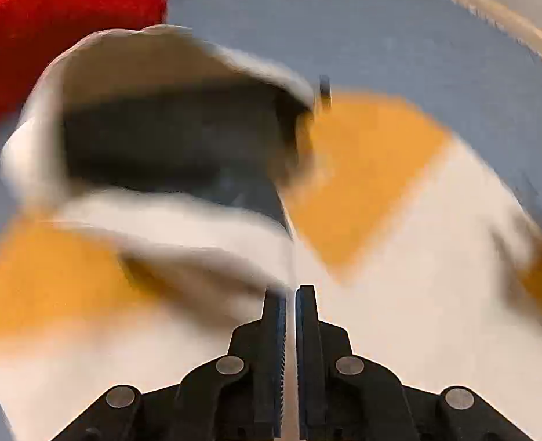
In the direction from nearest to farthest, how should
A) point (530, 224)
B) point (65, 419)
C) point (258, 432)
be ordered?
point (258, 432)
point (65, 419)
point (530, 224)

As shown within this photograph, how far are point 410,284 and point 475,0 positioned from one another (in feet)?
2.778

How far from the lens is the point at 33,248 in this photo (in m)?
0.312

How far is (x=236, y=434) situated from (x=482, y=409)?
0.056 m

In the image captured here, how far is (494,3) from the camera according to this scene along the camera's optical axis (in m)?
0.680

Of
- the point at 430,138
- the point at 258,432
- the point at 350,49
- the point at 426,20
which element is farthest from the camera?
the point at 426,20

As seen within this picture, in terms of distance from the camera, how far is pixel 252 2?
0.652 metres

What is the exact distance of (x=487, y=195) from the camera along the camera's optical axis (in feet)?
1.190

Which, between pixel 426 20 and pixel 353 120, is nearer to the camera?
pixel 353 120

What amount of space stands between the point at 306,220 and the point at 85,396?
257mm

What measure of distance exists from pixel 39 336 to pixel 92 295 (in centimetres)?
6.8

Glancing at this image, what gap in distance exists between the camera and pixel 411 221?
348mm

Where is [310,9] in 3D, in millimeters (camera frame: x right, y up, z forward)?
(77, 432, 635)

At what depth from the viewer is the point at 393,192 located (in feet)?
1.193

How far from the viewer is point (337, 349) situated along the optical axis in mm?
92

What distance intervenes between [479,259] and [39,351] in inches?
17.05

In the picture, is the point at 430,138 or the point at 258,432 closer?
the point at 258,432

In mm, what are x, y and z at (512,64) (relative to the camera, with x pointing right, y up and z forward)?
(513, 328, 577)

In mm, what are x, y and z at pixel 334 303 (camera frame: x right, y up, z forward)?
(55, -72, 300)

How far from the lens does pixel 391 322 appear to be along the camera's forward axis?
290mm

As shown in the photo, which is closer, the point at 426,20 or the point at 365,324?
the point at 365,324

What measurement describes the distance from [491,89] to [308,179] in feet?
1.411

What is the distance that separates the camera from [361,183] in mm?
367
